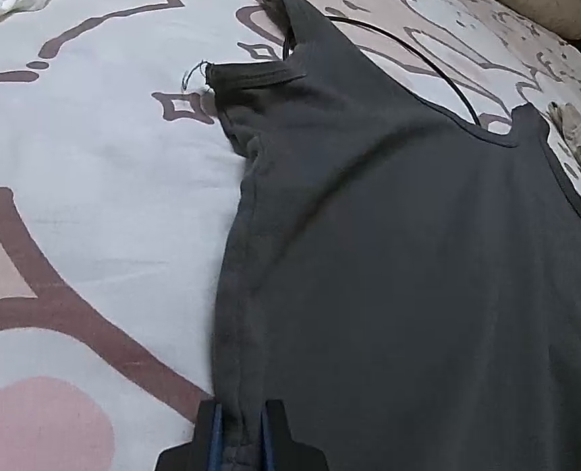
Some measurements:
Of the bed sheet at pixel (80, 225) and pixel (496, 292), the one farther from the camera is pixel (496, 292).
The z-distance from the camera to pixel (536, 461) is 6 in.
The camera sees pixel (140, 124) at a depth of 7 in.
